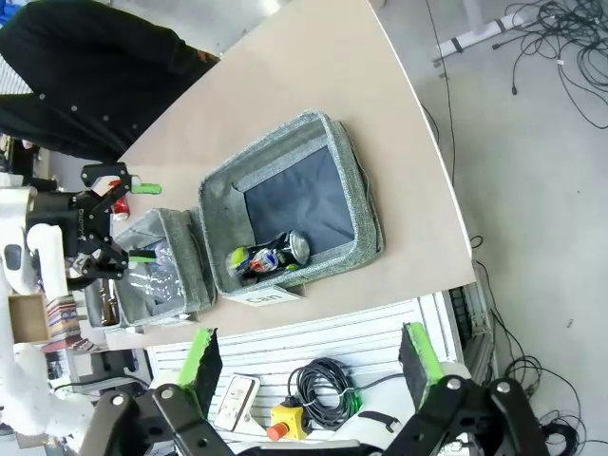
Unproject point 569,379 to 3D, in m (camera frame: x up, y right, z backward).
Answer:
(-0.541, 0.994, -0.926)

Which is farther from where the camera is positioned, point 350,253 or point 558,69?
point 558,69

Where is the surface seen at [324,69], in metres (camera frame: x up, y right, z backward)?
(0.291, 0.036, -0.557)

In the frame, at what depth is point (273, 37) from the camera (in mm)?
628

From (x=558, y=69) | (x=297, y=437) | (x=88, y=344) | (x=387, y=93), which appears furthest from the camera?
(x=88, y=344)

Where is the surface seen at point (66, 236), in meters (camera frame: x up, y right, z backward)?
(-0.001, -0.273, -0.330)

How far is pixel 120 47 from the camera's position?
755mm

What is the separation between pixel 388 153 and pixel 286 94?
0.237 meters

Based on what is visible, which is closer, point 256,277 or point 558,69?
point 256,277

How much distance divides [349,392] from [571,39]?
1.506m

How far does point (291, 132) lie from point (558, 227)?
1.066 m

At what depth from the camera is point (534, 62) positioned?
1016 millimetres

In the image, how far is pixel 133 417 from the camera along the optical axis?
9.5 cm

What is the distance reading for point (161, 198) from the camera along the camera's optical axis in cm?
83.2

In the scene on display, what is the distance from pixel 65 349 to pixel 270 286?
209.6 cm

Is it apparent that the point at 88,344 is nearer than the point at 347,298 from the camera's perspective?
No

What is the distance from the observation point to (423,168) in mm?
466

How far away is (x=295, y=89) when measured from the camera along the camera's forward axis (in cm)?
59.3

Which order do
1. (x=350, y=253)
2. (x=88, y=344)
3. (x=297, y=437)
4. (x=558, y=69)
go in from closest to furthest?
(x=350, y=253)
(x=297, y=437)
(x=558, y=69)
(x=88, y=344)

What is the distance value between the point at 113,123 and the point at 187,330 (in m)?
0.632

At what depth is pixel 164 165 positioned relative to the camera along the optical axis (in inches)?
32.63

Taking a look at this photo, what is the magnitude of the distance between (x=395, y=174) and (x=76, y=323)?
7.382 ft

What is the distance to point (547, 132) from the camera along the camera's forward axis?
3.327ft
